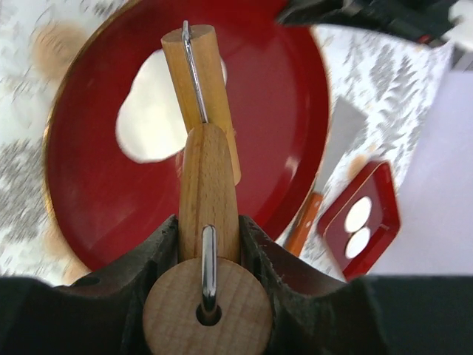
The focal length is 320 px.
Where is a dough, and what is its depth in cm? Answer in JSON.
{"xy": [151, 134], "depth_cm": 27.7}
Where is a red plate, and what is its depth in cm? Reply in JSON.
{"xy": [114, 195], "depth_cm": 27.9}
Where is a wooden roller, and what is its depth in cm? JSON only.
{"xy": [202, 31], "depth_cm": 15.6}
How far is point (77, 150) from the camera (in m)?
0.245
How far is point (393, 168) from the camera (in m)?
0.566
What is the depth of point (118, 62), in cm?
23.9
